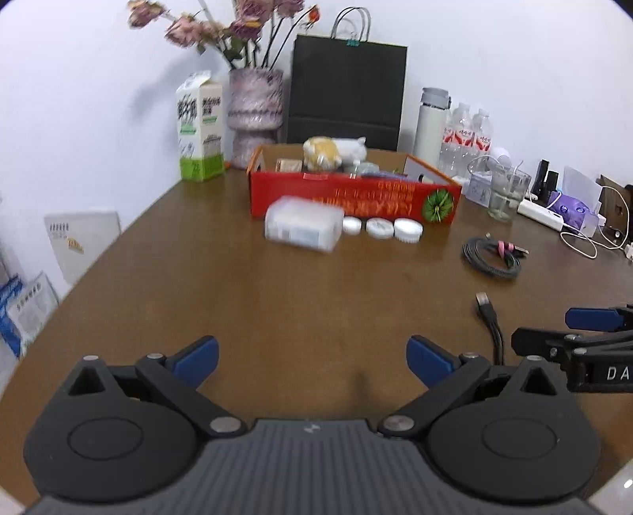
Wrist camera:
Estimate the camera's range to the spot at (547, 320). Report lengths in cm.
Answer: ~26.1 centimetres
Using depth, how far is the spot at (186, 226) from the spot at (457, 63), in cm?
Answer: ~77.5 centimetres
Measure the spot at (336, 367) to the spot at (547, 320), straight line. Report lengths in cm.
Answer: ~26.1 centimetres
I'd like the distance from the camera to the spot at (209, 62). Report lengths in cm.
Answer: ~59.6 centimetres
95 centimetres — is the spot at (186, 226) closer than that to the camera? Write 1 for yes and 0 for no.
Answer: 1
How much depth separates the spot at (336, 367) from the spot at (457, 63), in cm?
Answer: ~37.8 centimetres
